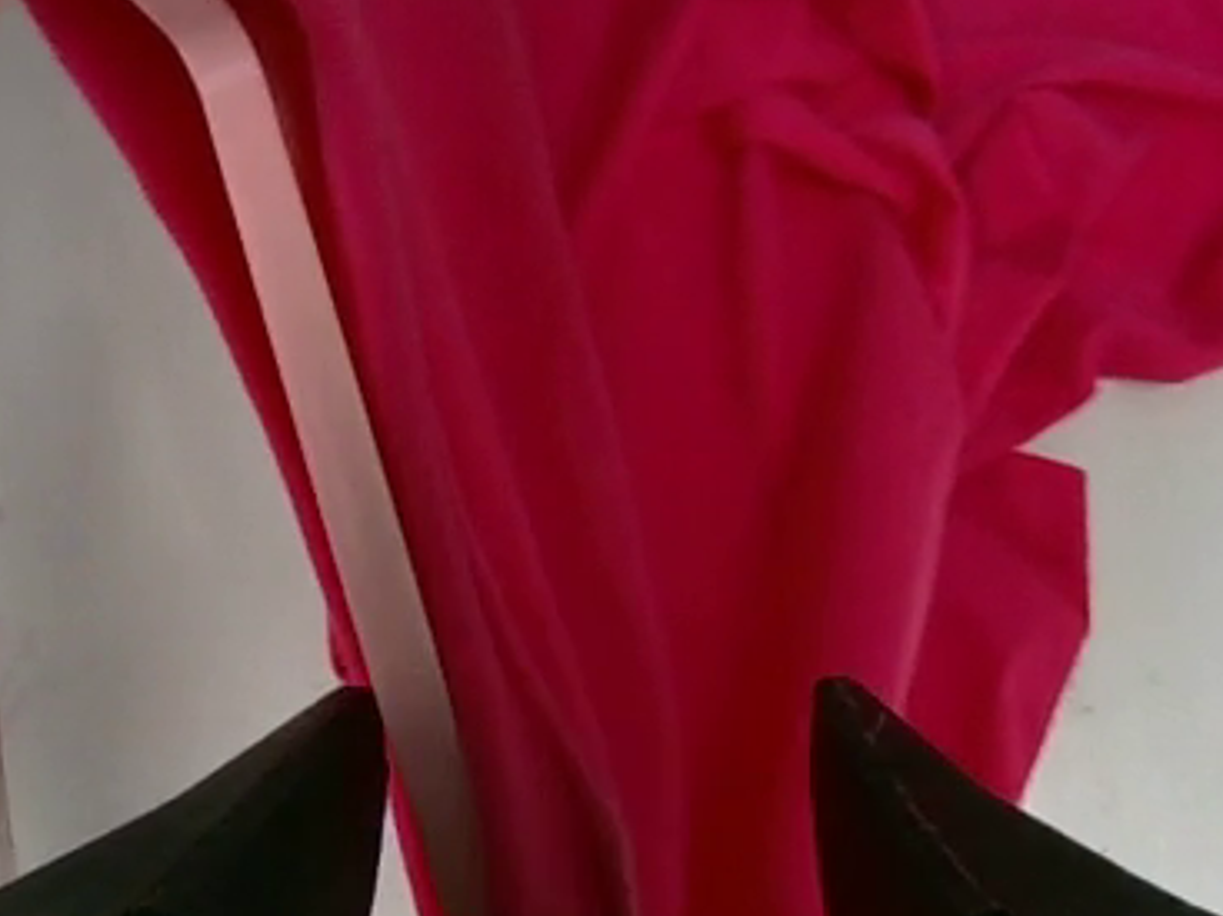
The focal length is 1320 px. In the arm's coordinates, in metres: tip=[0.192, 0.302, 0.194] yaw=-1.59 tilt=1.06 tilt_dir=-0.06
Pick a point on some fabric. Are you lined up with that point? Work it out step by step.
Fabric: pixel (758, 164)
Going straight down, the gripper lands at: (583, 755)
Offset right in the image: about 0.039 m
Offset up in the image: about 0.126 m
Image right, in the arm's axes = (cos(yaw), sin(yaw)) = (cos(-1.59), sin(-1.59)) = (-0.019, -1.000)
Image up, in the arm's axes = (-sin(yaw), cos(yaw)) = (1.000, -0.019)
Move = offset right * image right + offset up * image up = 0.039 * (-0.019, -1.000) + 0.126 * (1.000, -0.019) = (0.125, -0.041) m
New position = tip + move = (0.192, 0.302) + (0.125, -0.041) = (0.317, 0.261) m
Length of the move = sqrt(0.125^2 + (-0.041)^2) = 0.132 m
Lined up (within 0.02 m)? 0.132 >= 0.02, so no
